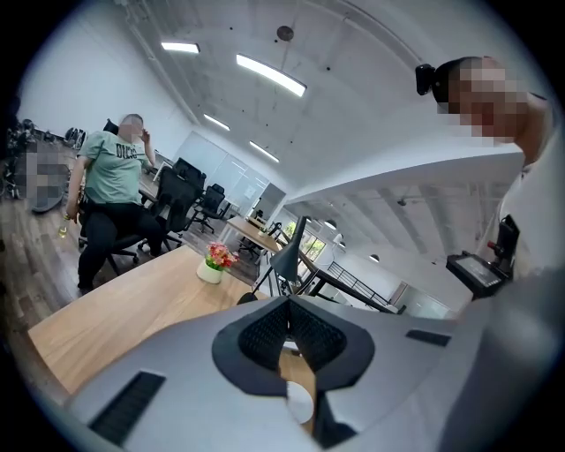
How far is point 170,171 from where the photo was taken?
106.1cm

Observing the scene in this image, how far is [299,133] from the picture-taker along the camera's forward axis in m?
3.382

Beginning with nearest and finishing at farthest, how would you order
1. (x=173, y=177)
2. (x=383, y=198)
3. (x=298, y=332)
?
1. (x=298, y=332)
2. (x=173, y=177)
3. (x=383, y=198)

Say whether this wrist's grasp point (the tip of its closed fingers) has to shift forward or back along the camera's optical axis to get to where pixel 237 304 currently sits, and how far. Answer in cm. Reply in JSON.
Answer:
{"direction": "forward", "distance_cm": 44.2}

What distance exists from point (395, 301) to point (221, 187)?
313.41 inches

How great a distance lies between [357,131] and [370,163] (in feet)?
4.301

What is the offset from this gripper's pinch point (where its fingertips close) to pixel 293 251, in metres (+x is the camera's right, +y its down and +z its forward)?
(0.029, 0.049, 0.449)

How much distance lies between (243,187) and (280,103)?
10.359 feet

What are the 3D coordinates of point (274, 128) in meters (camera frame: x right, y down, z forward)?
(-0.322, -3.231, 3.783)

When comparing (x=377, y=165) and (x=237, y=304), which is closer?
(x=237, y=304)

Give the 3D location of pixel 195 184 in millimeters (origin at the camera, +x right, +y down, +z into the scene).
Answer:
(-947, -457, 1229)

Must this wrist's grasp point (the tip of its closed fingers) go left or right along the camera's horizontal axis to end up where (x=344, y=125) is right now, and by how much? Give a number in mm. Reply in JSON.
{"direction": "right", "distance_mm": 1225}

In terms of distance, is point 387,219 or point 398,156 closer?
point 398,156

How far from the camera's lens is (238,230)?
1960 mm

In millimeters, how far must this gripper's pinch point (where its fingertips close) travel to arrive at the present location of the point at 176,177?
1601

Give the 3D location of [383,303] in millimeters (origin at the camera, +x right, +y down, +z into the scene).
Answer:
(4415, 3419, 4690)

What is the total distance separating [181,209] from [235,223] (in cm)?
85.3

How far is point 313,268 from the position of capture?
4.382ft

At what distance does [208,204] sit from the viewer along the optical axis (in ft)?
9.807

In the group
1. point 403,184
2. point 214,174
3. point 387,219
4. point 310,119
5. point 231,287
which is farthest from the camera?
point 214,174

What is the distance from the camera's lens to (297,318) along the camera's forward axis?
0.301ft

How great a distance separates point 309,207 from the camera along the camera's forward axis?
6586 millimetres

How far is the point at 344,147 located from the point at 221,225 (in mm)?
4102

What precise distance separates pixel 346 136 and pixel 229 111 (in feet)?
14.268

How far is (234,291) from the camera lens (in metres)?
0.631

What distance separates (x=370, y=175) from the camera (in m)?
1.256

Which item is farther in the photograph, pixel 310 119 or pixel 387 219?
pixel 387 219
